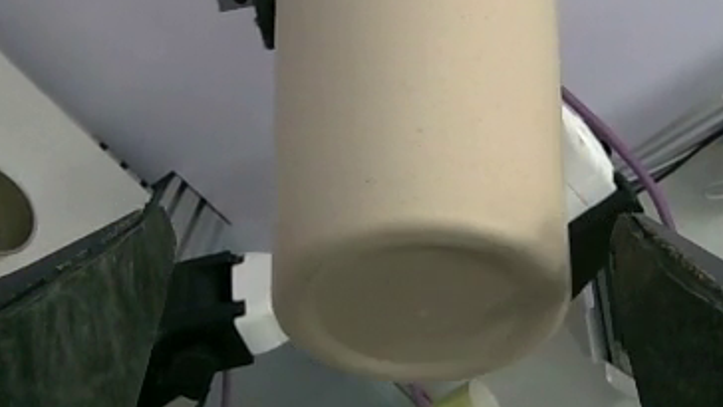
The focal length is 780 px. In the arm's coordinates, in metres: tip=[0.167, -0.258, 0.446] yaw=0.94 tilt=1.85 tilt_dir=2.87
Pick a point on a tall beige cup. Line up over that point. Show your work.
Tall beige cup: pixel (418, 126)
Going straight down, the gripper lands at: (387, 224)
Gap right in the image: about -0.008 m, after correcting for the viewing angle (in raw pixels, the point is right of the landing spot)
Gap up in the image: about 0.010 m
Image right, in the arm's axes = (cos(yaw), sin(yaw)) = (cos(0.94), sin(0.94)) = (0.590, 0.808)
Image up, in the arm's axes = (-sin(yaw), cos(yaw)) = (-0.808, 0.590)
Move = gap right * image right + gap up * image up = -0.008 * (0.590, 0.808) + 0.010 * (-0.808, 0.590) = (-0.013, -0.001) m
Goal = tip + move = (0.167, -0.258) + (-0.013, -0.001) = (0.154, -0.259) m
Distance to move = sqrt((-0.013)^2 + (-0.001)^2) = 0.013 m
Lined up already (within 0.02 m)? 0.013 < 0.02, so yes
